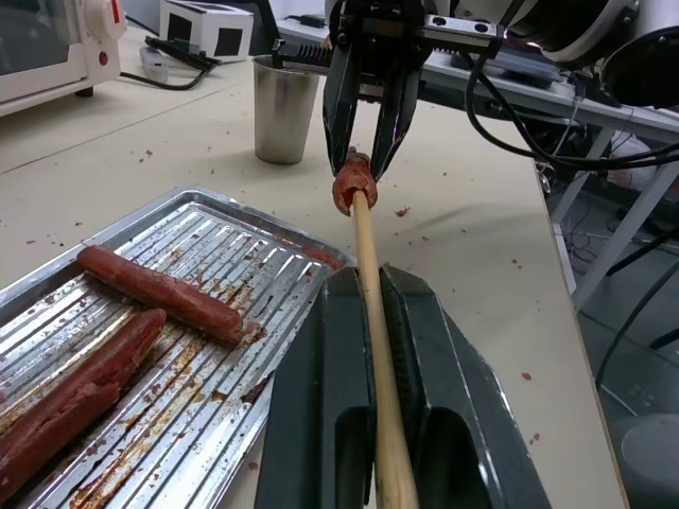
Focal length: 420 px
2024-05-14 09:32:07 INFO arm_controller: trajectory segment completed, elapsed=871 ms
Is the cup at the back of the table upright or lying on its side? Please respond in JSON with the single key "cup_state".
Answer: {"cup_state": "upright"}
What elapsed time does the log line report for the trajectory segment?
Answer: 871 ms
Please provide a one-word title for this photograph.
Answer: Skewering
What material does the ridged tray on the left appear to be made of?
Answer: Shiny metal
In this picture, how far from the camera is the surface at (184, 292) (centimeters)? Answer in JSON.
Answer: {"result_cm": 20.6}
